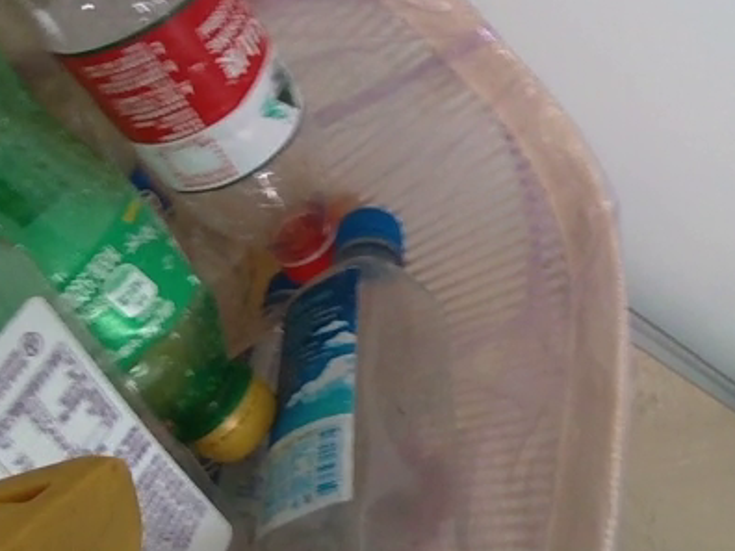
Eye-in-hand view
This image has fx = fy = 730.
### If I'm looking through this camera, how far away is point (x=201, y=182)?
around 0.260 meters

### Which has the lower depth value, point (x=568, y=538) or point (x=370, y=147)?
point (x=568, y=538)

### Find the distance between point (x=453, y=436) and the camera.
around 0.268 meters

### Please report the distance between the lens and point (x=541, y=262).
around 0.280 meters

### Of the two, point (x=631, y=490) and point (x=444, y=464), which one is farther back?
point (x=631, y=490)

